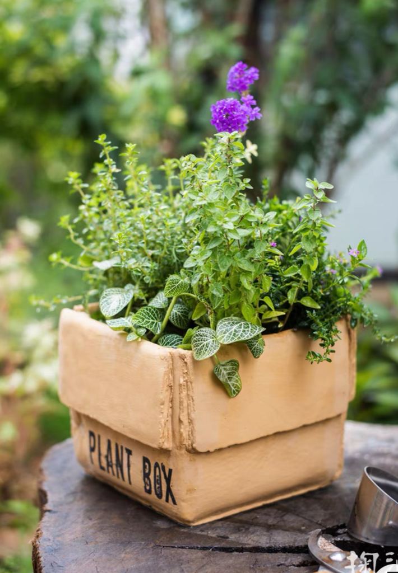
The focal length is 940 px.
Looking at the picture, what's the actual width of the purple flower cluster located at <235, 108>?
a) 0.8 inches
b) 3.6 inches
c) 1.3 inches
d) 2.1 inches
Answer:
c) 1.3 inches
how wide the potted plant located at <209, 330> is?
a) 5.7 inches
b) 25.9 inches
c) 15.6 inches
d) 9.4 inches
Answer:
d) 9.4 inches
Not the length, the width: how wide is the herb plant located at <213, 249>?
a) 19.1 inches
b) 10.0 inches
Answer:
b) 10.0 inches
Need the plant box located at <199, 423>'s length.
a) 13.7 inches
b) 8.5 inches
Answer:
b) 8.5 inches
